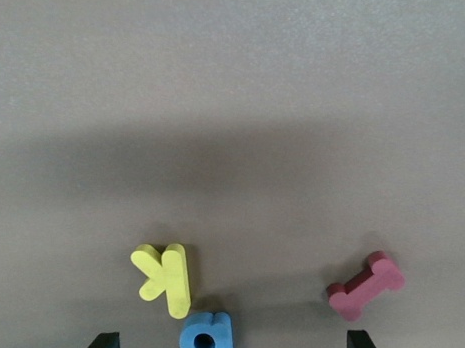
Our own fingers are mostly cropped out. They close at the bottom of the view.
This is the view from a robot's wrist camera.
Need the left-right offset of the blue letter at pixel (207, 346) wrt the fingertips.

left: 1.3 cm

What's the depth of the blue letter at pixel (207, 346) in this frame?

18.0 cm

